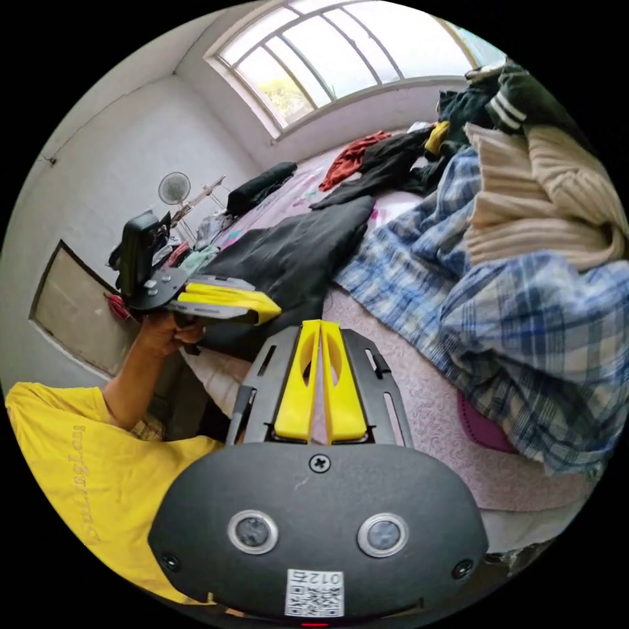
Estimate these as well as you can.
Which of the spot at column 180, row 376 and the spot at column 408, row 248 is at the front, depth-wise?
The spot at column 408, row 248 is nearer the lens.
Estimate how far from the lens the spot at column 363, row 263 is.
Around 0.298 metres.
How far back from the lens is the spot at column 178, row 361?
It's 2.105 metres away.
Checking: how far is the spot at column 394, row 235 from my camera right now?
Around 0.297 metres.
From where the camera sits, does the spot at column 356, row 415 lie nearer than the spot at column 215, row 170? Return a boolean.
true
